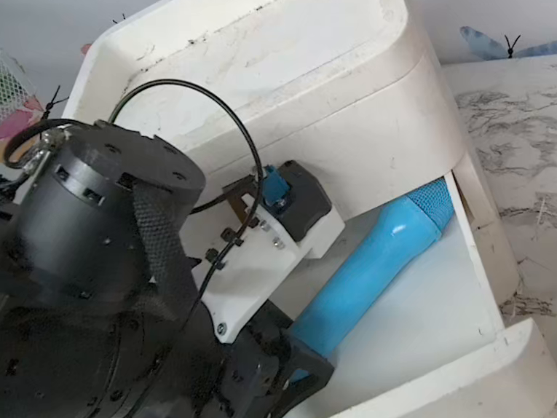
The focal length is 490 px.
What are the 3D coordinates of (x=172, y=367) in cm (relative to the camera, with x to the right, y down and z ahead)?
(-4.2, 6.4, 24.4)

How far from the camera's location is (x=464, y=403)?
23.4 cm

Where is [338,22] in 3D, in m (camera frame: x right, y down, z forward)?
(0.042, -0.119, 0.324)

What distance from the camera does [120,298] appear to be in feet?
0.682

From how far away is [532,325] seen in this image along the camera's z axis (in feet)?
0.722

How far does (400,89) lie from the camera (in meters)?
0.268

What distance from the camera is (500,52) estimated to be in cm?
61.2

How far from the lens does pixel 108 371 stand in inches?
8.76

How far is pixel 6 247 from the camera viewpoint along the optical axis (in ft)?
0.663

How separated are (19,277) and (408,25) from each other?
20.2 centimetres

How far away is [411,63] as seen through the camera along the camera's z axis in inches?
10.32

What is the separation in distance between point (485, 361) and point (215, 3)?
1.144ft

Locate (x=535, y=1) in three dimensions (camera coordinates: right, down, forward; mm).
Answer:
(314, -237, 526)

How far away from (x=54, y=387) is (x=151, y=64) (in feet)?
1.074

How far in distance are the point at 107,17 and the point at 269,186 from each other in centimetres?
61.1

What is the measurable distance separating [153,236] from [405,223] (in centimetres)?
17.5

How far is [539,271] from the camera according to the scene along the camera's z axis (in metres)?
0.392
